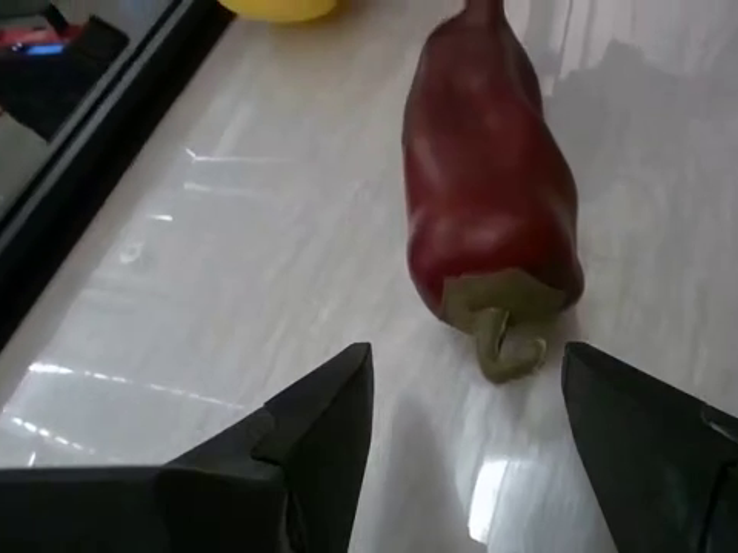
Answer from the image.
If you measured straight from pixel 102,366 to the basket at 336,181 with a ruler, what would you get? This photo doesn't show any basket.
Calculate the distance from pixel 279,59 to pixel 257,433. It comes to 19.8 cm.
Camera distance of pixel 409,417? Estimated at 12.4 cm.
